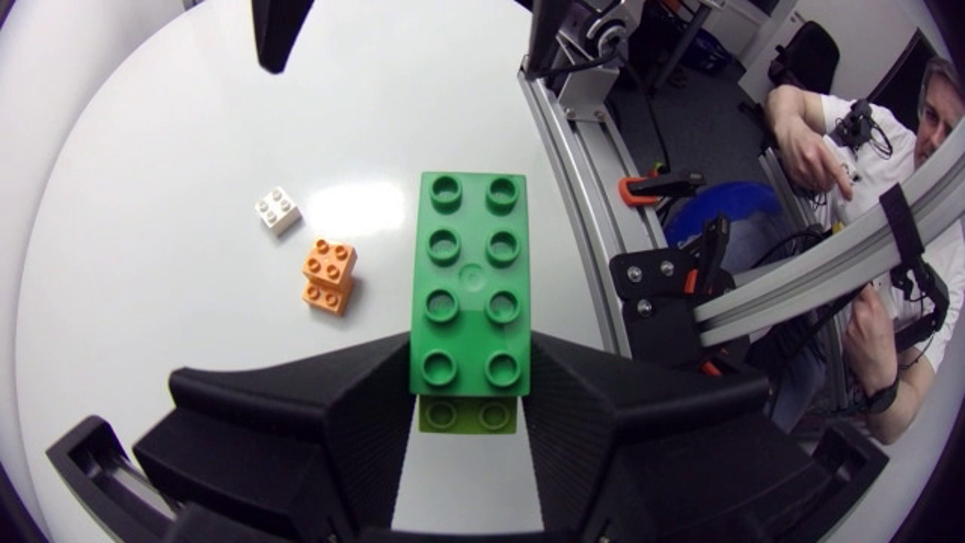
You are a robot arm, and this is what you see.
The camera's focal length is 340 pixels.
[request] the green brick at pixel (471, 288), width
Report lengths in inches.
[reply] Around 1.2 in.
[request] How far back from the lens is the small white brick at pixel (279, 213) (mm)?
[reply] Around 265 mm.
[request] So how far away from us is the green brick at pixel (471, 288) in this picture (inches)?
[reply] Around 3.6 in.
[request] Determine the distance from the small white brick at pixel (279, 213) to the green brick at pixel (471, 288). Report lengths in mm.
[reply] Around 241 mm.
